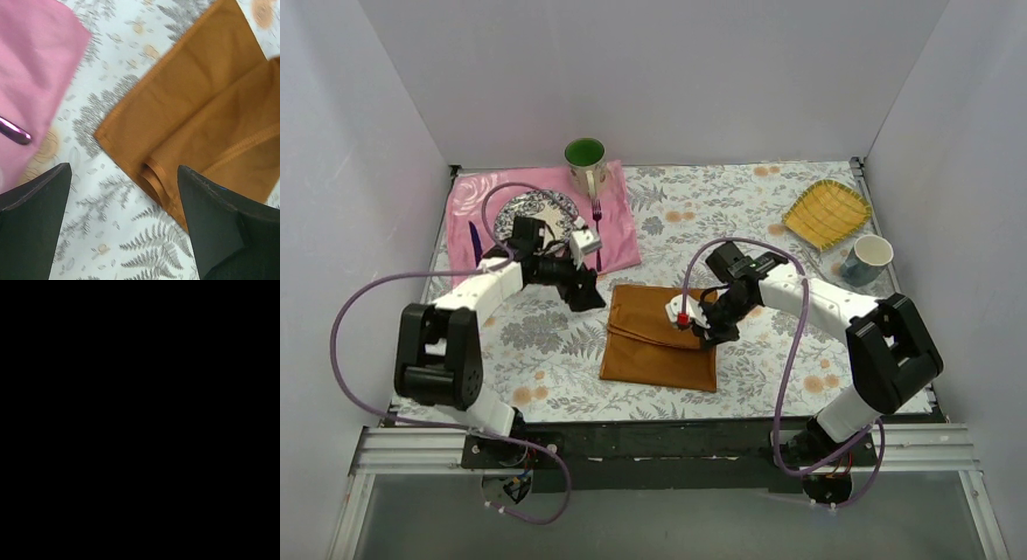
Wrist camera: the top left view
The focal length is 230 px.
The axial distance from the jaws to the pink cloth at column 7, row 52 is 7.8 centimeters.
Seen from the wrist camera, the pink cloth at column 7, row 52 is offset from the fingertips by 8.8 centimeters left.
